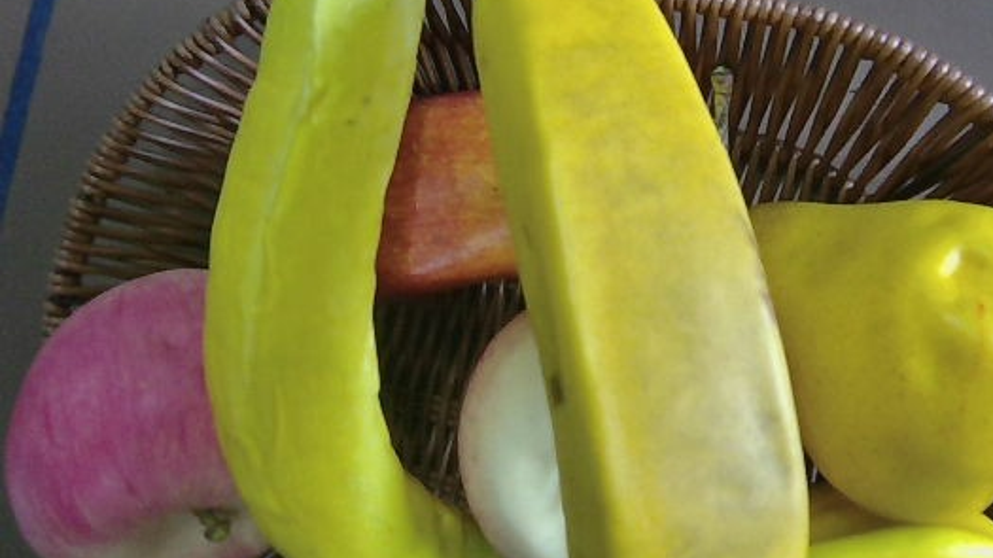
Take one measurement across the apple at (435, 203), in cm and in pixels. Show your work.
Real size ≈ 5.1 cm
Edge pixels: (420, 100), (449, 288)
Size in the image = √((449 − 420)² + (288 − 100)²) = 190 px
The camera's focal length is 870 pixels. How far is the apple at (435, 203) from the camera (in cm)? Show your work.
Distance = focal length × real size ÷ size in the image = 870 × 5.1 ÷ 190 = 23.4 cm
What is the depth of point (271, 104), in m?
0.194
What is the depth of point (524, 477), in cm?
20.1
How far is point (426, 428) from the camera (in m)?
0.277
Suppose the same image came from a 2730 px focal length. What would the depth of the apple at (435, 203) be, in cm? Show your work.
Distance = focal length × real size ÷ size in the image = 2730 × 5.1 ÷ 190 = 73.3 cm
